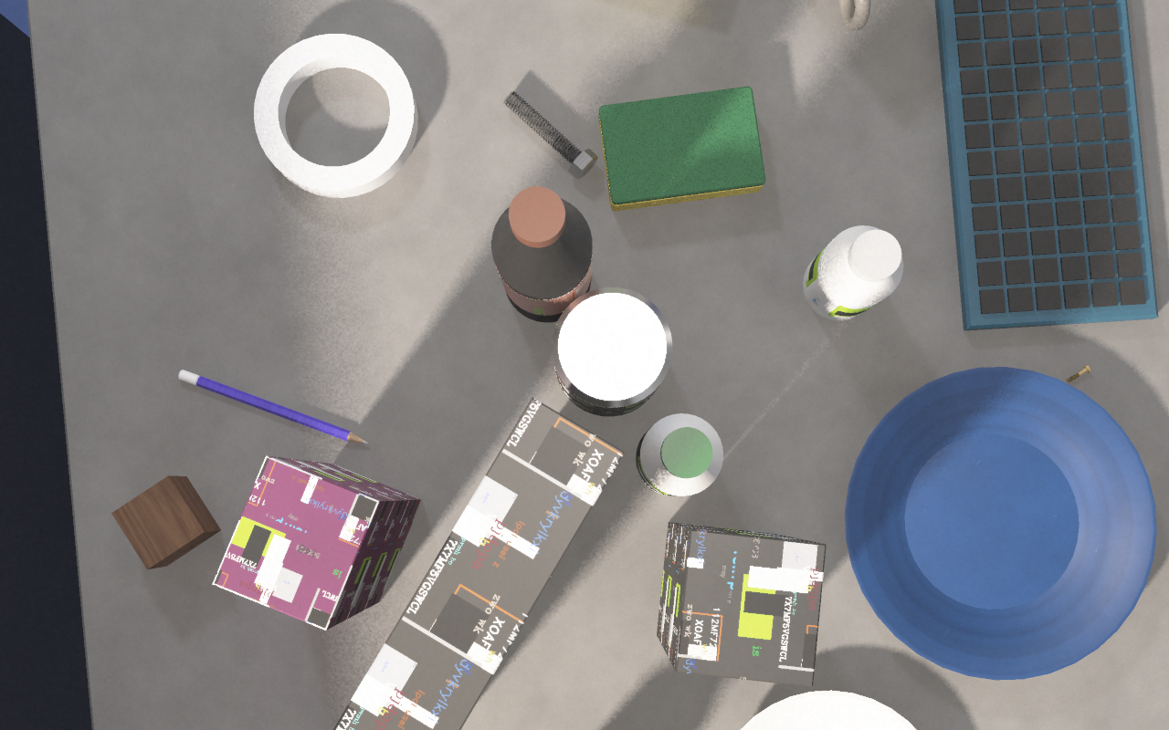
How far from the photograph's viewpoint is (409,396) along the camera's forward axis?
0.981 meters

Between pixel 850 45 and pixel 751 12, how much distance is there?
0.240 ft

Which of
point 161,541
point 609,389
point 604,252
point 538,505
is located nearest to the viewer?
point 538,505

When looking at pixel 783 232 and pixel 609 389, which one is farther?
pixel 783 232

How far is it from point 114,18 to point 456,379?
13.74 inches

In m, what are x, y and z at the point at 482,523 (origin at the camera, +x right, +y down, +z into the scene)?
(-0.047, 0.074, 0.671)

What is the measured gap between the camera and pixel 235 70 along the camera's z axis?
100.2cm

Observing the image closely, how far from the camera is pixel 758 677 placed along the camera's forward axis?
76.5 centimetres

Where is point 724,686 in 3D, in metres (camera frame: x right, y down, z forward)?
(0.094, 0.216, 0.964)

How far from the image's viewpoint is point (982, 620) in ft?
3.154

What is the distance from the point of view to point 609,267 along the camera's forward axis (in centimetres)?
99.0

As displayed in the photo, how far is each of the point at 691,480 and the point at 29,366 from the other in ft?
2.114

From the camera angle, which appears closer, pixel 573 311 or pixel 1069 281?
pixel 573 311

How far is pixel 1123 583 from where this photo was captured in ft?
3.121

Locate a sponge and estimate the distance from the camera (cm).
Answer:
(681, 148), 96.8 cm

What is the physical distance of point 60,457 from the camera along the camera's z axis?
1264mm

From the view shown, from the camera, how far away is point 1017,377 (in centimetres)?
96.0

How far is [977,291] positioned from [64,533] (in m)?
0.794
